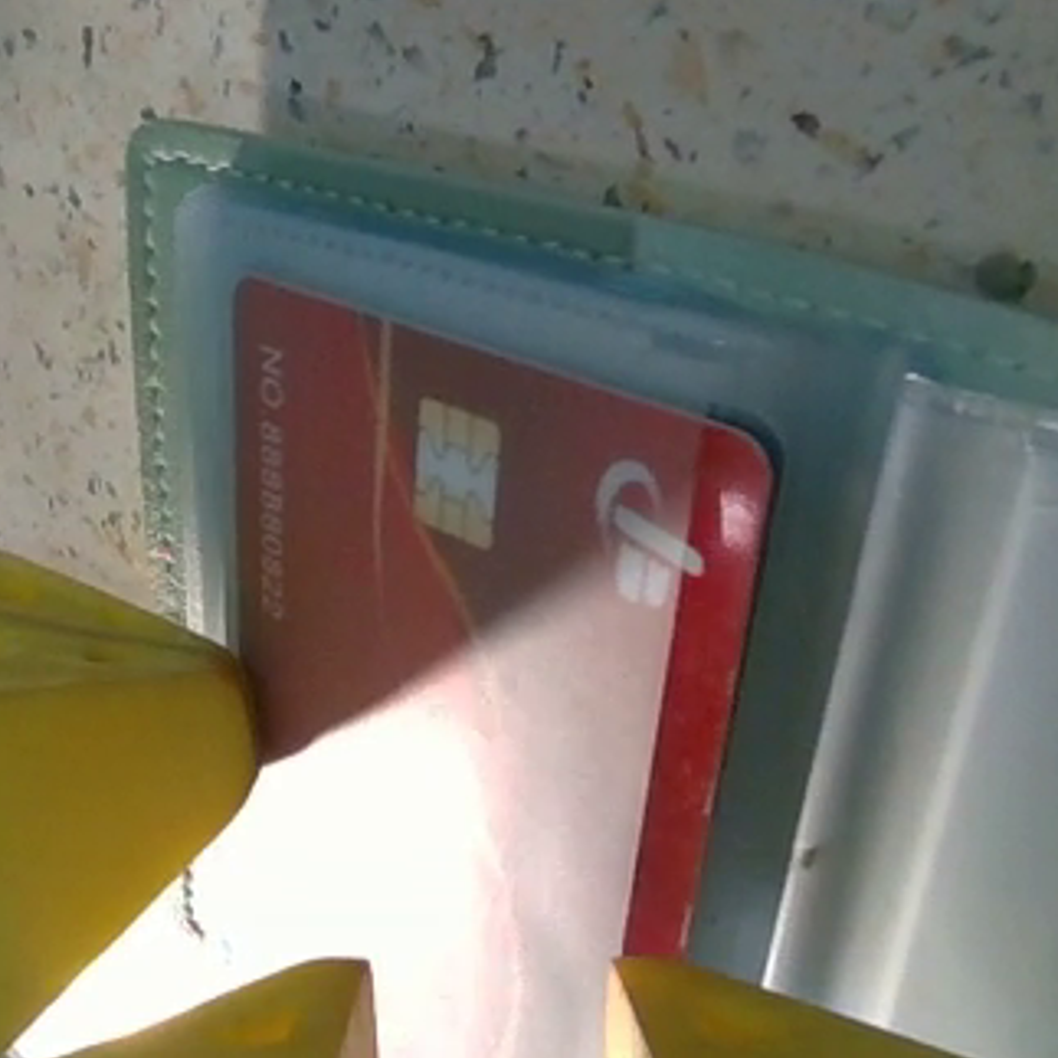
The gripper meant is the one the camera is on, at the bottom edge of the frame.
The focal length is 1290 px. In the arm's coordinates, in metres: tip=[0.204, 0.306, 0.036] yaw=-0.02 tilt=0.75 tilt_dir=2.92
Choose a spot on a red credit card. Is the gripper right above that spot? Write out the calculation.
Red credit card: at (499, 551)
Where the gripper would land: (620, 927)
Gap right in the image ~ -0.012 m
Gap up in the image ~ 0.031 m
Image right, in the arm's axes = (cos(yaw), sin(yaw)) = (cos(-0.02), sin(-0.02)) = (1.000, -0.020)
Image up, in the arm's axes = (-sin(yaw), cos(yaw)) = (0.020, 1.000)
Move = gap right * image right + gap up * image up = -0.012 * (1.000, -0.020) + 0.031 * (0.020, 1.000) = (-0.011, 0.031) m
Target = tip + move = (0.204, 0.306) + (-0.011, 0.031) = (0.193, 0.337) m
Distance to move = sqrt((-0.011)**2 + 0.031**2) = 0.033 m
Lined up (within 0.02 m)? 0.033 >= 0.02, so no
